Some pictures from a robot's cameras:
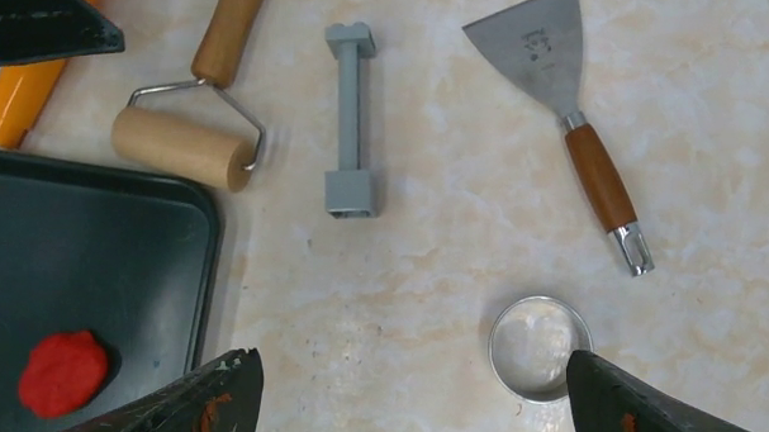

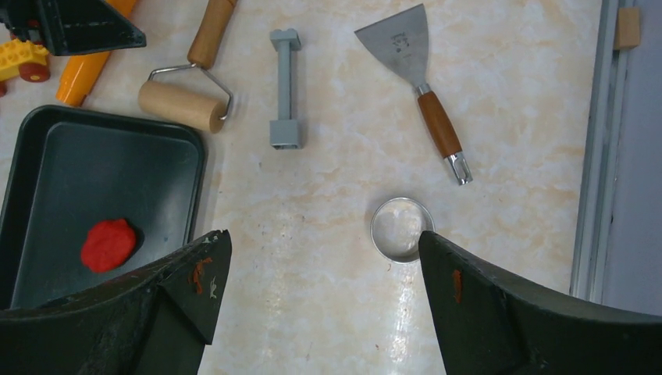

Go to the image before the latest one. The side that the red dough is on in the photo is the left.
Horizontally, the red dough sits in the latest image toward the left.
